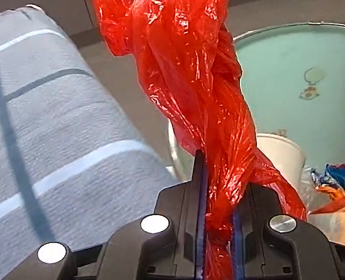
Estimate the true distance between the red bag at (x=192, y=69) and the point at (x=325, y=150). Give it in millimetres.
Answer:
approx. 301 mm
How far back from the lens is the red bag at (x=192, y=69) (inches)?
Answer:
approx. 4.0 in
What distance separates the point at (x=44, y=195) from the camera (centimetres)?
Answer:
approx. 19.1 cm
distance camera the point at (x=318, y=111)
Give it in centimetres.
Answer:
approx. 31.8 cm
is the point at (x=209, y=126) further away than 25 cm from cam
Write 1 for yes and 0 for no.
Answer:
0
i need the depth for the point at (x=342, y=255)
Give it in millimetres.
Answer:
approx. 73 mm
